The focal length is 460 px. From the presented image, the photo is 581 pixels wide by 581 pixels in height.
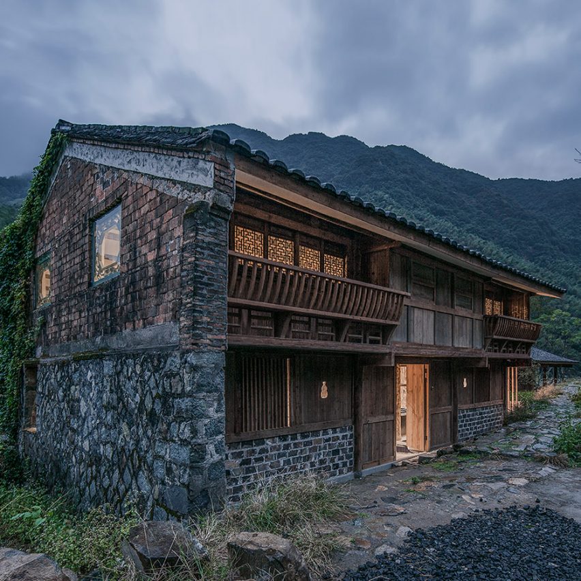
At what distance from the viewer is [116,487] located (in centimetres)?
663

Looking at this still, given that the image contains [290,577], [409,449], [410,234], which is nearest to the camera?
[290,577]

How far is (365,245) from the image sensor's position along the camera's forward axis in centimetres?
971

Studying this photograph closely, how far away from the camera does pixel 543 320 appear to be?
117ft

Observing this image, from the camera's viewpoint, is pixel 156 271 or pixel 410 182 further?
pixel 410 182

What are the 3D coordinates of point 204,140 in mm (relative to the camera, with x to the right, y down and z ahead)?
(-1036, -1820, 5535)

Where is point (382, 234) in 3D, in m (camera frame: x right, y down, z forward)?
(1.74, -1.07, 8.70)

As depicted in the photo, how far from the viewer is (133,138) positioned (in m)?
6.83

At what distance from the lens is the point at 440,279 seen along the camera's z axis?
11.5m

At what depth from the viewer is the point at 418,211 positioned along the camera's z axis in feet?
157

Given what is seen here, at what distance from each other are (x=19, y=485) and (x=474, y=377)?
12.4m

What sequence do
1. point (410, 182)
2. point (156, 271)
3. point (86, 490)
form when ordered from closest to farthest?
point (156, 271)
point (86, 490)
point (410, 182)

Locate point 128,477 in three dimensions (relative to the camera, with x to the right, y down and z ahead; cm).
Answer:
(-226, 260, 638)

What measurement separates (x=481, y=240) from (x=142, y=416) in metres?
44.6

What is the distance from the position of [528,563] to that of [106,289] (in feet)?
22.5

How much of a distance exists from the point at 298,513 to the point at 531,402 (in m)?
15.4

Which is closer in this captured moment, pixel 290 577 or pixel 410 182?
pixel 290 577

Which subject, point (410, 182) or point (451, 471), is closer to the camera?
point (451, 471)

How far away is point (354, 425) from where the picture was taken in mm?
9477

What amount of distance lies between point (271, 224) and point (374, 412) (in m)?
4.88

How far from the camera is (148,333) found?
6.31m

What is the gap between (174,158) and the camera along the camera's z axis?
610 centimetres

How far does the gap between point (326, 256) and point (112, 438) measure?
16.3ft
